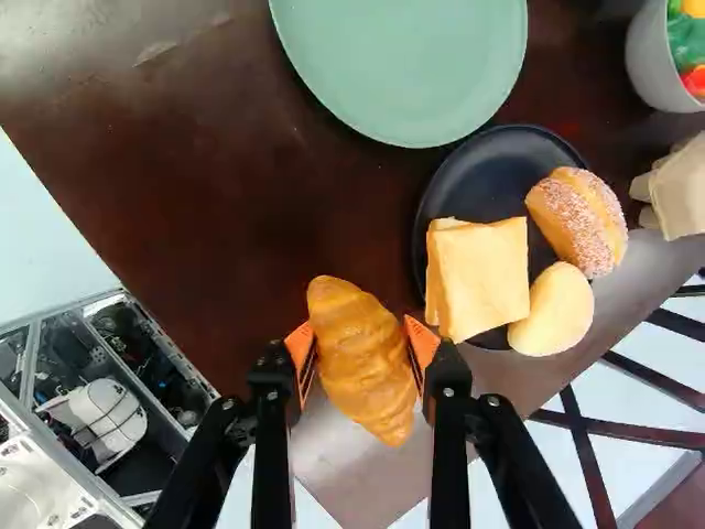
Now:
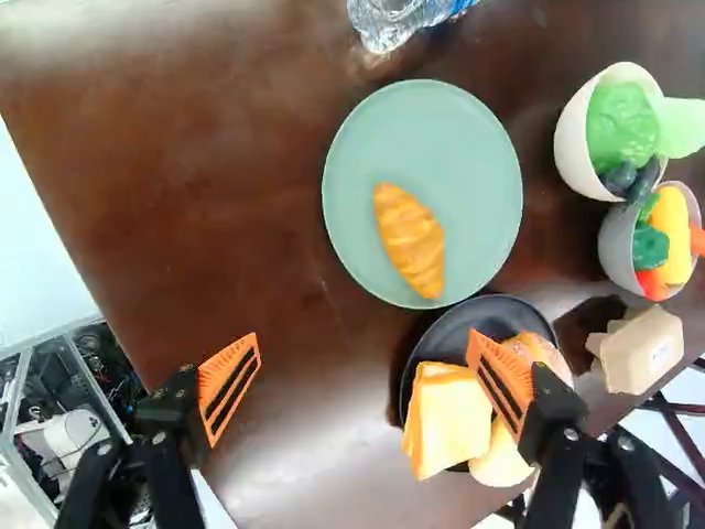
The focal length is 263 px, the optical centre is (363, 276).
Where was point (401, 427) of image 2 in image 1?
[421, 301]
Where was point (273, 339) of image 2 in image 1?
[250, 206]
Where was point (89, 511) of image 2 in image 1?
on the gripper
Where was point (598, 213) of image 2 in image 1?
[620, 25]
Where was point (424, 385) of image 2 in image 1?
[439, 232]
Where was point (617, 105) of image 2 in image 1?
out of view
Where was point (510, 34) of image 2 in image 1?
out of view
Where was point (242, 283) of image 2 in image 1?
[198, 137]
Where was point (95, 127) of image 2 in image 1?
out of view
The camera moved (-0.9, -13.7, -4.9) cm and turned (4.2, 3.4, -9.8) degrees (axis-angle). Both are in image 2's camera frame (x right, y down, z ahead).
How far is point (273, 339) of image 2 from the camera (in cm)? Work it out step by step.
Match in image 1: (250, 206)
Lens distortion: small
With the camera's turn undone = (250, 206) rotated by (-4.2, -3.4, 9.8) degrees = (246, 205)
Shift in y = 205 - 339 = -134 px
Pixels from centre = 205 - 276 = -71 px
Depth = (focal length * move down - pixels from centre * move ahead) / shift = (263 * (-13.7) - (-71) * (-4.9)) / (-134) = (-3603.1 - 347.9) / (-134) = -3951 / (-134) = 29.5 cm
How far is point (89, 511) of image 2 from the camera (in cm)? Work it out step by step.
Match in image 1: it moves with the camera, so can't triangulate
Depth by eye: about 7.7 cm
